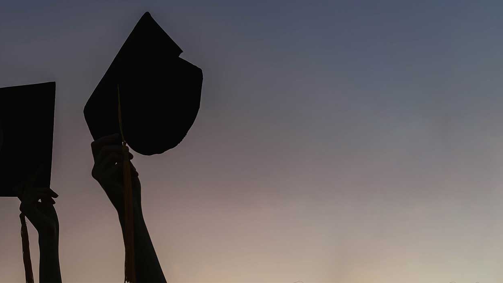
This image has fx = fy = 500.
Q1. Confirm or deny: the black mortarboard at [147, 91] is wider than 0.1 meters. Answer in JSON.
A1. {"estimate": true}

